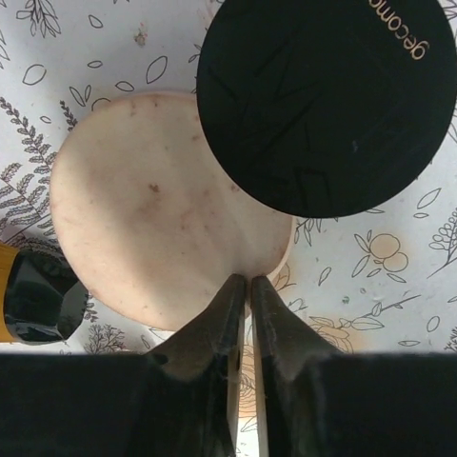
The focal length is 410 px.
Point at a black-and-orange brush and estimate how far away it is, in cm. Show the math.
Location: (26, 292)
Opposite edges: (13, 341), (37, 253)
Apparent span = √((37 − 13)² + (341 − 253)²) = 91 px
Real span ≈ 3.7 cm
Depth = focal length × real span ÷ apparent span = 410 × 3.7 ÷ 91 = 16.7 cm
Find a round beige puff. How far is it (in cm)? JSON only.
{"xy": [164, 228], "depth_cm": 14.3}
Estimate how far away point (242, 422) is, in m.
0.192
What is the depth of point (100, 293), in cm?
15.8
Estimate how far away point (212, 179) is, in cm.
13.3
